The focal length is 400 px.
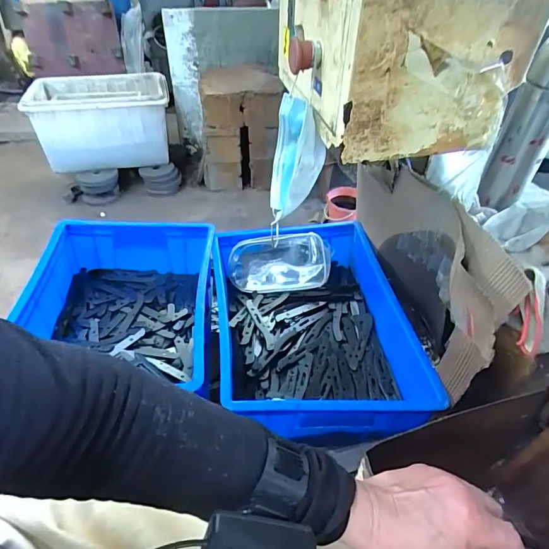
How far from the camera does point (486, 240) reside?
0.467 metres

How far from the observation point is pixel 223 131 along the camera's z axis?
2017mm

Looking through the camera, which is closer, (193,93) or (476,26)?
(476,26)

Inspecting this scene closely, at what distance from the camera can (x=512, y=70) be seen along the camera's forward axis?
41.3cm

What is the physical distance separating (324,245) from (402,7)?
476mm

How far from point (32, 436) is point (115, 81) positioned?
224.1 centimetres

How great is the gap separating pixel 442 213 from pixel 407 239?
0.295ft

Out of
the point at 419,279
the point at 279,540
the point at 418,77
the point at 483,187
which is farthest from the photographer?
the point at 419,279

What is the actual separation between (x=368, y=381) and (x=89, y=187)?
196.1 cm

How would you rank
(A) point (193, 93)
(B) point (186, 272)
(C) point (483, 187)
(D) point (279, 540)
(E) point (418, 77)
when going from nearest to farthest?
(D) point (279, 540) < (E) point (418, 77) < (C) point (483, 187) < (B) point (186, 272) < (A) point (193, 93)

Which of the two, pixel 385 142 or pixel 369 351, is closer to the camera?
pixel 385 142

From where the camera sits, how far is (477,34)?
382 mm

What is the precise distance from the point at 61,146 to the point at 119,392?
2.068 meters

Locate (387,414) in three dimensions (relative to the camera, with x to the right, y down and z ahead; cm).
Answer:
(14.9, 18.3, 51.9)

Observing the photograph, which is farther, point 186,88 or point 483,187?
point 186,88

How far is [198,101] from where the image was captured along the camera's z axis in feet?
7.101

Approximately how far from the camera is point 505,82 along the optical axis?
1.376 ft

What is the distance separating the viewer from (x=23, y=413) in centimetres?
20.3

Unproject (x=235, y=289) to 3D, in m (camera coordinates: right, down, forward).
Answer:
(-0.077, 0.031, 0.790)

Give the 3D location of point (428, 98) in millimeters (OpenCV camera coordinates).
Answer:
(160, -183, 413)

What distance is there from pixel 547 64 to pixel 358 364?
48.3 centimetres

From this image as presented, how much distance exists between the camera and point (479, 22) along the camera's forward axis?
0.374 meters

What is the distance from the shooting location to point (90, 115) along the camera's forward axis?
1871 mm
